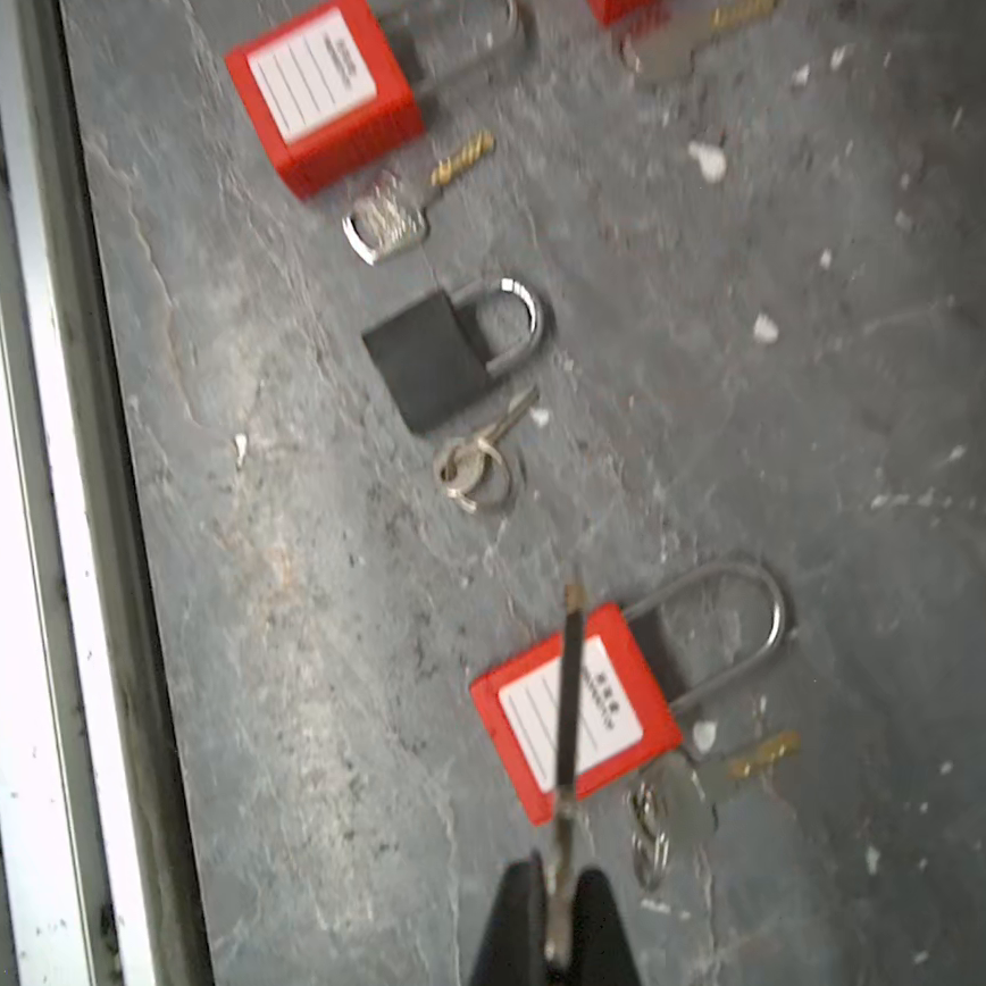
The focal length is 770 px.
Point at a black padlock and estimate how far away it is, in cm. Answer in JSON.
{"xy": [437, 368], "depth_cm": 21.9}
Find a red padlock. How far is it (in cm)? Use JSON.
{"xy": [627, 713], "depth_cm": 20.0}
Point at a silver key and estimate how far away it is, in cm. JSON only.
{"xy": [680, 790], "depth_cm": 21.4}
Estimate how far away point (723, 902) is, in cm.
21.4
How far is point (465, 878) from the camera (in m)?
0.22
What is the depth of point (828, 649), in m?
0.22
